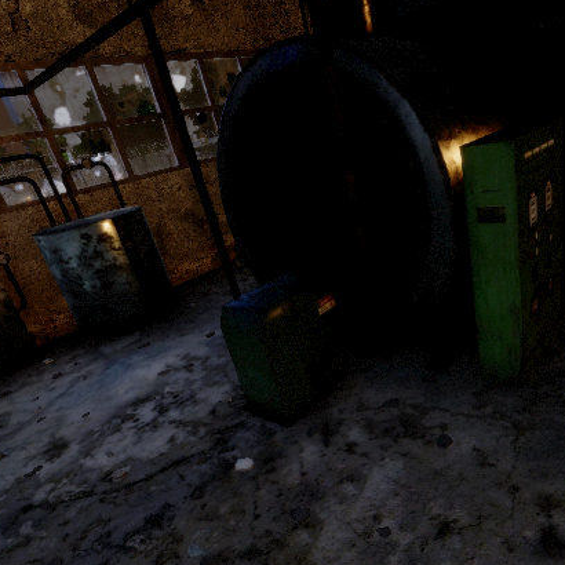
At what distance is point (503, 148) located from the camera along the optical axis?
357 cm

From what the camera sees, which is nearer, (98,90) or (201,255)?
(98,90)

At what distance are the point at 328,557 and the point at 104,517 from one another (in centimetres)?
232

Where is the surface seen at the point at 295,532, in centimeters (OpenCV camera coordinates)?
(11, 202, 339)

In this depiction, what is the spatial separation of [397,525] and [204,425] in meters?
2.77

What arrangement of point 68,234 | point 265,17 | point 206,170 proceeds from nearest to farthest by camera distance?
point 68,234 → point 206,170 → point 265,17

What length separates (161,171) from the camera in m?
11.5

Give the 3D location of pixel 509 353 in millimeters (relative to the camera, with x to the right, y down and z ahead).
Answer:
(2323, 725, 4177)

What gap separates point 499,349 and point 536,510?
1.72 m

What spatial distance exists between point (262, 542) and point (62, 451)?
10.8ft

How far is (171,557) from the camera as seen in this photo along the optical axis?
3540mm

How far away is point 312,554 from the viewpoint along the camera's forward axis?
10.3 ft

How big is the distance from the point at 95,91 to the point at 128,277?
14.2 ft

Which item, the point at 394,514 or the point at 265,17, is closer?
the point at 394,514

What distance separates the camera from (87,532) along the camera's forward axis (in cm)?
411

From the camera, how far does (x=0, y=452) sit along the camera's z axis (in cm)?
592

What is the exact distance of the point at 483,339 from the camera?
4342 mm

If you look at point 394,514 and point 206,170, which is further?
point 206,170

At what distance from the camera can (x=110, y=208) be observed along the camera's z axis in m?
10.7

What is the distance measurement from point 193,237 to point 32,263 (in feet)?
12.0

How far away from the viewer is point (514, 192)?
3.62m

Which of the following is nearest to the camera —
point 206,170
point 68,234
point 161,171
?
point 68,234

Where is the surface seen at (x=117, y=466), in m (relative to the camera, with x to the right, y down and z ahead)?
(-1.77, 2.04, 4.96)
